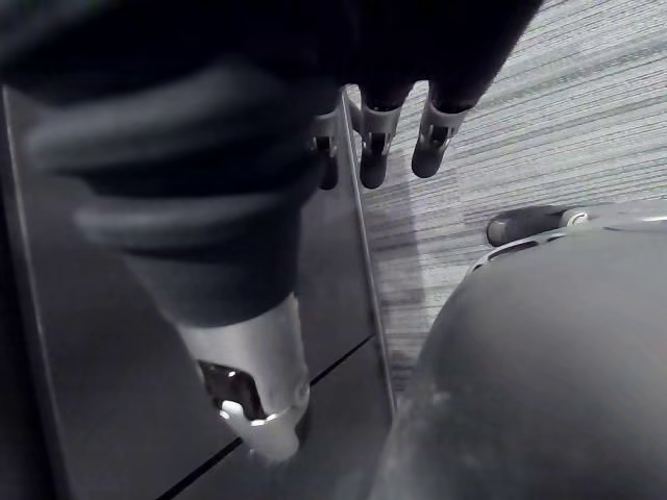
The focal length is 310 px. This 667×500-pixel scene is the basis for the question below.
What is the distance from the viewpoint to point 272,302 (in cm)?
6.2

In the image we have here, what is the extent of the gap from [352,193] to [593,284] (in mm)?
377

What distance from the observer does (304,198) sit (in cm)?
6.1

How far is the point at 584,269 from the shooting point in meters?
0.088

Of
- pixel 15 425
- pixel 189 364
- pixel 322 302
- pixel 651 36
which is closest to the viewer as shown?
pixel 15 425

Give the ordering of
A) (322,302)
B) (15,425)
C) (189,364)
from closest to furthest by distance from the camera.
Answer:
1. (15,425)
2. (189,364)
3. (322,302)

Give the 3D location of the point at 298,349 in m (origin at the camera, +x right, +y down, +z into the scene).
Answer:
(-0.006, 0.021, 0.073)

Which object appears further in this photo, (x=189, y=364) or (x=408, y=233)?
(x=408, y=233)

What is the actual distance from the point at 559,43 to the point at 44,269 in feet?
2.318

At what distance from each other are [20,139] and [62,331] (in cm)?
7.8

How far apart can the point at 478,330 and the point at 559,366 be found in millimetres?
18

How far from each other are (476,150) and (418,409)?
59.8 cm

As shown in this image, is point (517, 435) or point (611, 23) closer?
point (517, 435)

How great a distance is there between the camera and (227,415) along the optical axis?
0.225 ft

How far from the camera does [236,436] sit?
193mm

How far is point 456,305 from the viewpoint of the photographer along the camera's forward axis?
92 mm

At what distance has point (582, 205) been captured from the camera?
49.3 cm

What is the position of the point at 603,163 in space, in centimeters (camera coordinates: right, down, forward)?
(42.6, -15.0, 47.7)

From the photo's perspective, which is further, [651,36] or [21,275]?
[651,36]

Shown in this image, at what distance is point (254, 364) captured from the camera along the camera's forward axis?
0.063m

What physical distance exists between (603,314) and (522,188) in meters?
0.553

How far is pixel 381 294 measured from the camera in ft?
2.200

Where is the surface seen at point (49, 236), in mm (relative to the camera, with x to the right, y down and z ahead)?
(-112, -10, 126)
